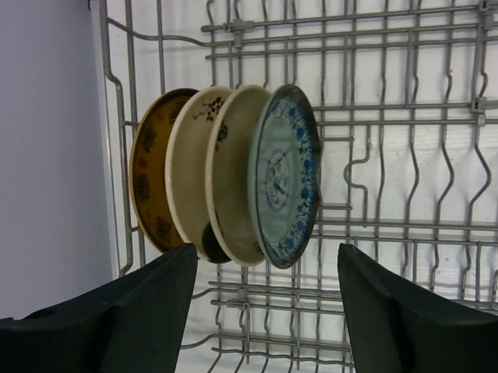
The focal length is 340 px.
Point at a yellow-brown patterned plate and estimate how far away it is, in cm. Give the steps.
Location: (148, 153)
Edge pixels: (152, 243), (167, 93)
Apparent size = sqrt((167 - 152)^2 + (243 - 93)^2) = 151 px
Real size: about 11.5 cm
Depth = focal length * real size / apparent size = 340 * 11.5 / 151 = 25.9 cm
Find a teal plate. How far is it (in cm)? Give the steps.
Location: (285, 151)
Edge pixels: (282, 268), (285, 85)
Apparent size = sqrt((285 - 282)^2 + (268 - 85)^2) = 183 px
Real size: about 14.3 cm
Depth = focal length * real size / apparent size = 340 * 14.3 / 183 = 26.6 cm
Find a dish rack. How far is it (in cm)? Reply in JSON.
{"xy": [431, 94], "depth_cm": 31.4}
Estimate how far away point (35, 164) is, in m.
0.34
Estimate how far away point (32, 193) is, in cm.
34.0
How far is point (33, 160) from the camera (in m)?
0.34
